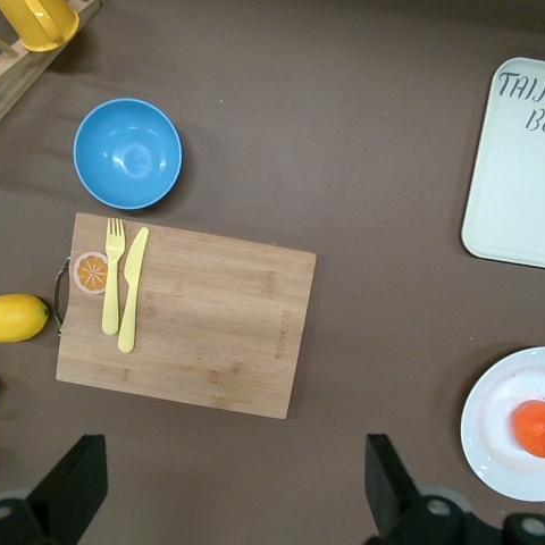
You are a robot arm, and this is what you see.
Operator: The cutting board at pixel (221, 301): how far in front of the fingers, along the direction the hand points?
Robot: 17.3 inches.
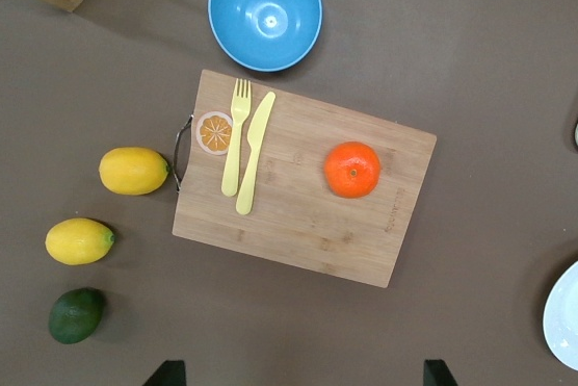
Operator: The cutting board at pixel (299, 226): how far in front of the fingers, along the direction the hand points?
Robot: 16.8 inches.
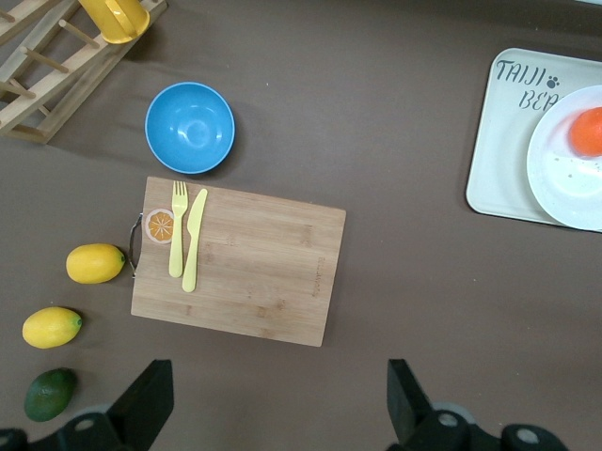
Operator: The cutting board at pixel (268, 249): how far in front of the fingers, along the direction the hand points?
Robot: 17.4 inches.
